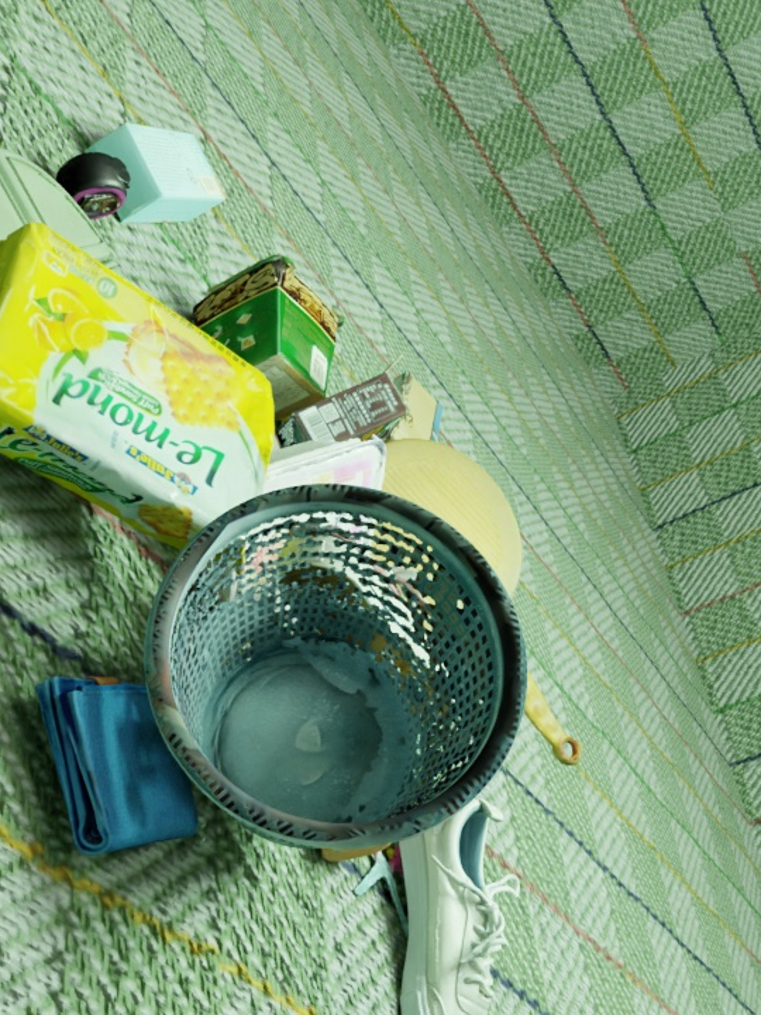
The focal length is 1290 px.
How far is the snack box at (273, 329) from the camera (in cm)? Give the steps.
Opposite edges: (224, 280), (324, 397)
Physical size parallel to the image plane ≈ 14.4 cm
Apparent size = √((324 − 224)² + (397 − 280)²) = 154 px
Depth = focal length × physical size ÷ apparent size = 1290 × 14.4 ÷ 154 = 120.6 cm
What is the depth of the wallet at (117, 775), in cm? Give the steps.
Opposite edges: (80, 678), (125, 849)
Physical size parallel to the image plane ≈ 10.7 cm
Apparent size = √((125 − 80)² + (849 − 678)²) = 177 px
Depth = focal length × physical size ÷ apparent size = 1290 × 10.7 ÷ 177 = 78.0 cm
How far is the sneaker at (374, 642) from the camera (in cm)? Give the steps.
Opposite edges: (376, 520), (377, 713)
Physical size parallel to the image plane ≈ 14.7 cm
Apparent size = √((377 − 376)² + (713 − 520)²) = 193 px
Depth = focal length × physical size ÷ apparent size = 1290 × 14.7 ÷ 193 = 98.3 cm
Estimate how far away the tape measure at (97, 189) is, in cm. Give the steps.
Opposite edges: (69, 159), (116, 212)
Physical size parallel to the image plane ≈ 5.9 cm
Apparent size = √((116 − 69)² + (212 − 159)²) = 71 px
Depth = focal length × physical size ÷ apparent size = 1290 × 5.9 ÷ 71 = 107.2 cm
